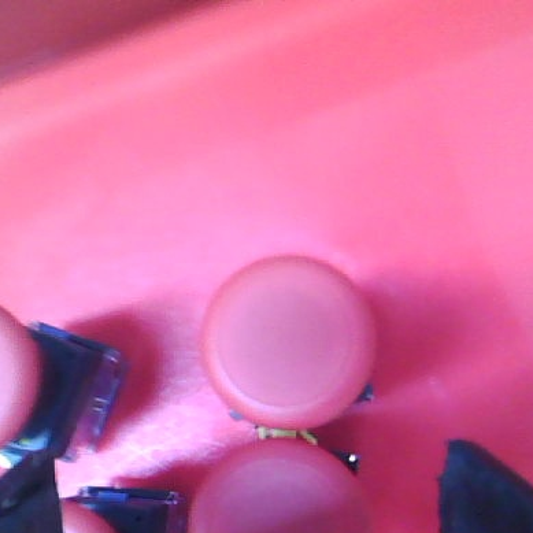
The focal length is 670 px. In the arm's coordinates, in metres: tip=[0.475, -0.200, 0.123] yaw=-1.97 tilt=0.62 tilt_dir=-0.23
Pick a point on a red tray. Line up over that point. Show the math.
Red tray: pixel (226, 152)
Going straight down, the gripper lands at: (277, 496)
Gap right in the image: about -0.021 m
Gap up in the image: about 0.114 m
Image right, in the arm's axes = (cos(yaw), sin(yaw)) = (cos(-1.97), sin(-1.97)) = (-0.389, -0.921)
Image up, in the arm's axes = (-sin(yaw), cos(yaw)) = (0.921, -0.389)
Move = gap right * image right + gap up * image up = -0.021 * (-0.389, -0.921) + 0.114 * (0.921, -0.389) = (0.113, -0.025) m
Goal = tip + move = (0.475, -0.200) + (0.113, -0.025) = (0.588, -0.225) m
Length of the move = sqrt(0.113^2 + (-0.025)^2) = 0.116 m
Already lined up (within 0.02 m)? 0.116 >= 0.02, so no
